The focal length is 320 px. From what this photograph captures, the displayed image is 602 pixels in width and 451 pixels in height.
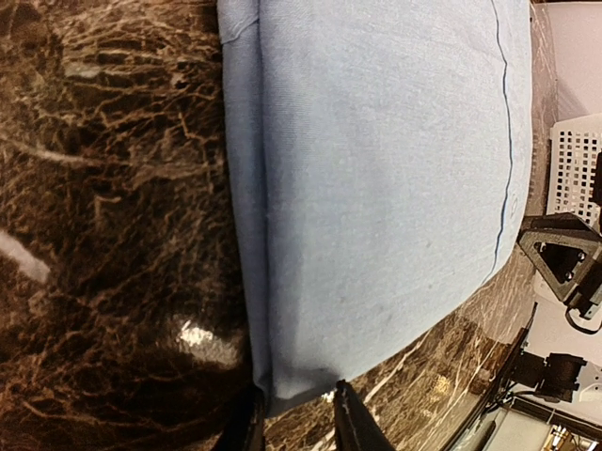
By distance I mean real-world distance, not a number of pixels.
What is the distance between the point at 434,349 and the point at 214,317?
0.521ft

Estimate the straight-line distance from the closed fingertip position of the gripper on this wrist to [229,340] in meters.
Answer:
0.031

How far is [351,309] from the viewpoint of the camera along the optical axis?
0.099 m

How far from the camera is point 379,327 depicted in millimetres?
112

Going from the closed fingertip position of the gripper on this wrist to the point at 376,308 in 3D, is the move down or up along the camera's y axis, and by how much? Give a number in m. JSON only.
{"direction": "up", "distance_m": 0.025}

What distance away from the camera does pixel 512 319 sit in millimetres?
370

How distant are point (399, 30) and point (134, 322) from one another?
0.373 feet

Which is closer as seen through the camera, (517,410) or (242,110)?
(242,110)

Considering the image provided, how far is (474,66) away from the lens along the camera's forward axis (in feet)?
0.398

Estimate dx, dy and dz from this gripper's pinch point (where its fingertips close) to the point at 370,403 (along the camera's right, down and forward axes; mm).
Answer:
(37, 35, 51)

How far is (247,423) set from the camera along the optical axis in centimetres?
6.8

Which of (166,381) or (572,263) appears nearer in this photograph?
(166,381)

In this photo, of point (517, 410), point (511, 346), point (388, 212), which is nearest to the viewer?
point (388, 212)

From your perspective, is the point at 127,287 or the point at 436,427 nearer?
the point at 127,287

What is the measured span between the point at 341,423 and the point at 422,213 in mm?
78

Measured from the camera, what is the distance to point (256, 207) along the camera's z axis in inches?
2.95

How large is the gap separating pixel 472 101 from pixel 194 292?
13.9 centimetres

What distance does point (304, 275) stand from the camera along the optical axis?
0.274ft

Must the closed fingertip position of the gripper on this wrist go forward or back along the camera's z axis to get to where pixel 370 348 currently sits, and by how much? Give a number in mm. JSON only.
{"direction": "forward", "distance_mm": 20}

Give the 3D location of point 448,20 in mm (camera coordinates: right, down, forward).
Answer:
(64, -85, 103)

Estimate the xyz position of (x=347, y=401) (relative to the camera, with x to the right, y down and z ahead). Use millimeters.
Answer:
(15, 48, 79)

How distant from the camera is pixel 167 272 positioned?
0.070 meters

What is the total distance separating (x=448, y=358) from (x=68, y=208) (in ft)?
0.791

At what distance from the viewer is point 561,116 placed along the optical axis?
0.465 metres

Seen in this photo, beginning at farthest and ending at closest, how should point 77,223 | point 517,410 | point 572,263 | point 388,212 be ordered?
point 517,410 → point 572,263 → point 388,212 → point 77,223

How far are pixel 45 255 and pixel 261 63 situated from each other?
0.062 meters

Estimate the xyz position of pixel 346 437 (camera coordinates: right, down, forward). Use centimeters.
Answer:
(1.2, 4.8, 6.2)
